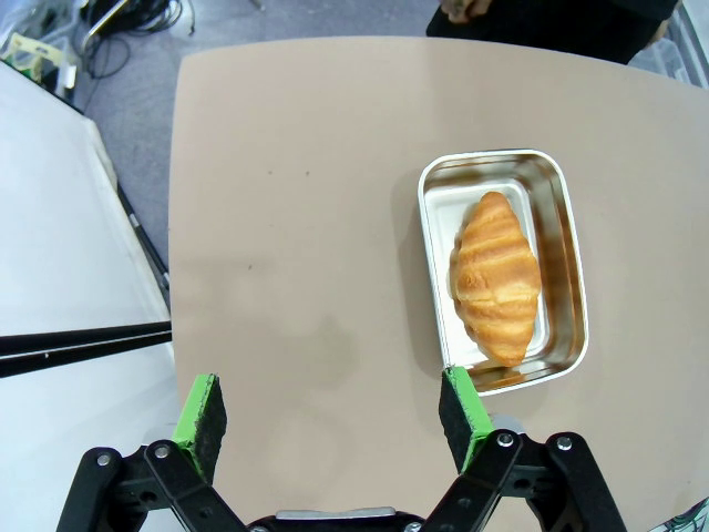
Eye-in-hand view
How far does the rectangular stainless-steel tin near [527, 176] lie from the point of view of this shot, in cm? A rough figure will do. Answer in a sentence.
The rectangular stainless-steel tin near [527, 176] has a depth from the camera of 32 cm.

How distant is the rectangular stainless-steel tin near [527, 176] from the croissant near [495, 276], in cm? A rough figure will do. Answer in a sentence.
The croissant near [495, 276] and the rectangular stainless-steel tin near [527, 176] sit about 10 cm from each other.

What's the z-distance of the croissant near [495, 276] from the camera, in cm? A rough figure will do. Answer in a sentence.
The croissant near [495, 276] is at a depth of 29 cm.

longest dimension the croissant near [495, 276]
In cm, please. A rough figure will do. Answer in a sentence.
End to end, the croissant near [495, 276] spans about 13 cm.

